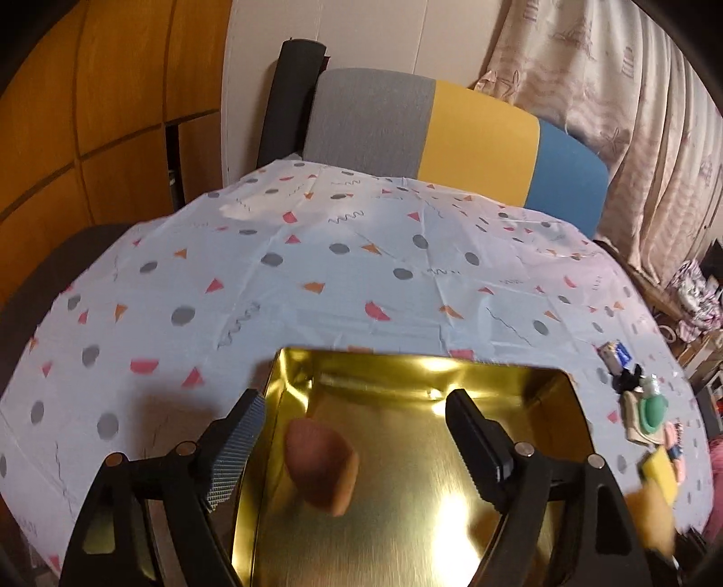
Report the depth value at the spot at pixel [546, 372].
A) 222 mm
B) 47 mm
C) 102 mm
A
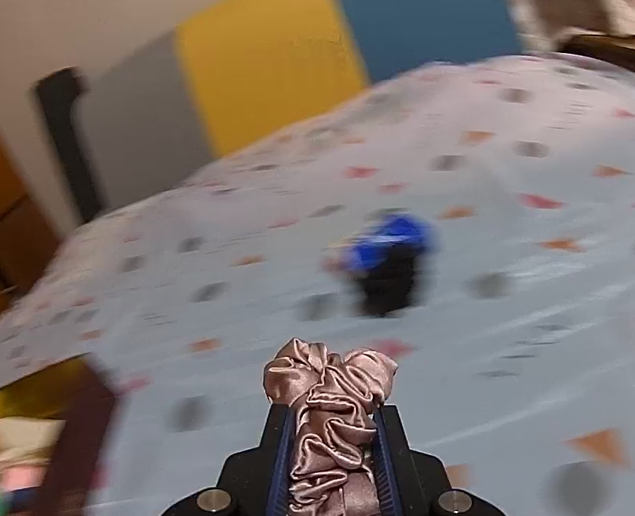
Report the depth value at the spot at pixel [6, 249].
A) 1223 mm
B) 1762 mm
A
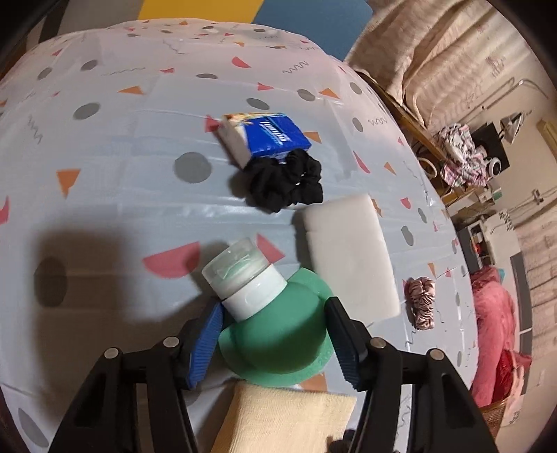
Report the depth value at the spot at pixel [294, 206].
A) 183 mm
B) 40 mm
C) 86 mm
A
